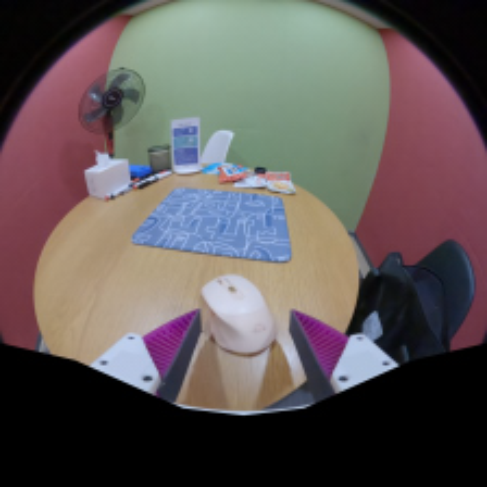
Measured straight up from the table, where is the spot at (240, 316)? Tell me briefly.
Relative to the table, the height of the spot at (240, 316) is 39 millimetres.

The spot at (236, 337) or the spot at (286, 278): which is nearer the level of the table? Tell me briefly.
Of the spot at (236, 337) and the spot at (286, 278), the spot at (286, 278) is lower.

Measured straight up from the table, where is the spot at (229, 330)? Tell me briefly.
Relative to the table, the height of the spot at (229, 330) is 28 millimetres.

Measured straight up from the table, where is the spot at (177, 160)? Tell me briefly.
The spot at (177, 160) is 49 millimetres above the table.

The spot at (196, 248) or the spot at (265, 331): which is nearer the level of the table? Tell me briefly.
Of the spot at (196, 248) and the spot at (265, 331), the spot at (196, 248) is lower.

